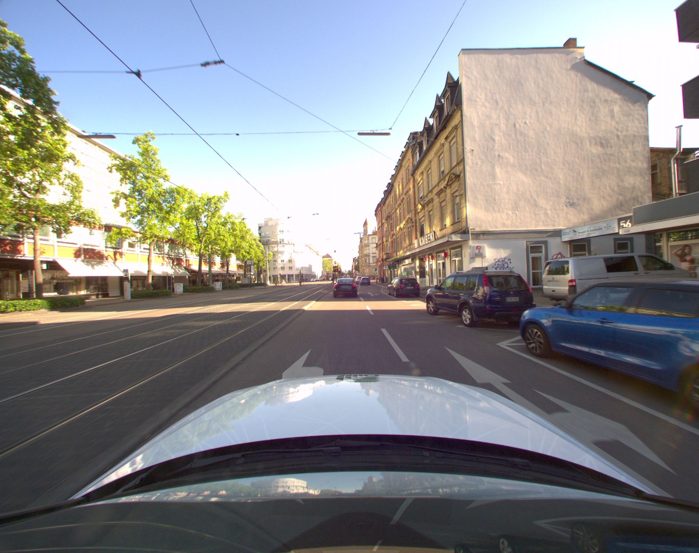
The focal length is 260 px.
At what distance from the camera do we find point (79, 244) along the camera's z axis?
2510cm

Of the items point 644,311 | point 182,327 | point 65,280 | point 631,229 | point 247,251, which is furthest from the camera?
point 247,251

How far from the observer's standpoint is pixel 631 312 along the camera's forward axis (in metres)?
3.42

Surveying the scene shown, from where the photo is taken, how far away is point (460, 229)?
59.1 ft

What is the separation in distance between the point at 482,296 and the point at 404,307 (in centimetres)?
610

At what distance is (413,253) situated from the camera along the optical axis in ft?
88.4

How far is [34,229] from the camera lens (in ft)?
58.1

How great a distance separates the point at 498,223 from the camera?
16.8 metres

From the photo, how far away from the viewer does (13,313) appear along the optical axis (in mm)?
15927

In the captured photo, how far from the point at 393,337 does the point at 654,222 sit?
12560 mm

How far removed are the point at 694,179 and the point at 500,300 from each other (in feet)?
33.2

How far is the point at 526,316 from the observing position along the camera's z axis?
530 cm

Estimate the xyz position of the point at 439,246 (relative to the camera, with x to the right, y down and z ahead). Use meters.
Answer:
(6.57, -2.18, 20.11)

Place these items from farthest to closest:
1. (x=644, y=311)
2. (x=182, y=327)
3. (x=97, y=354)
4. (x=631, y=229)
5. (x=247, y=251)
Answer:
(x=247, y=251)
(x=631, y=229)
(x=182, y=327)
(x=97, y=354)
(x=644, y=311)

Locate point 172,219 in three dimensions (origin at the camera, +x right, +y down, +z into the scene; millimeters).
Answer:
(-24064, -7299, 34686)

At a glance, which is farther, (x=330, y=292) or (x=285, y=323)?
(x=330, y=292)

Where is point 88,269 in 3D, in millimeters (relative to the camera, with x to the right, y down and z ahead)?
(-25694, -494, 25254)

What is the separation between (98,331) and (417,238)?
2620cm

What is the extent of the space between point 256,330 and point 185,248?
36.7 metres

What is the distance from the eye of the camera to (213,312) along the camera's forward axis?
502 inches

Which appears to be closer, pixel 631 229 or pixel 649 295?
pixel 649 295

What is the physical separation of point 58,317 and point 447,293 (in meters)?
21.0

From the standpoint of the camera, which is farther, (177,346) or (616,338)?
(177,346)
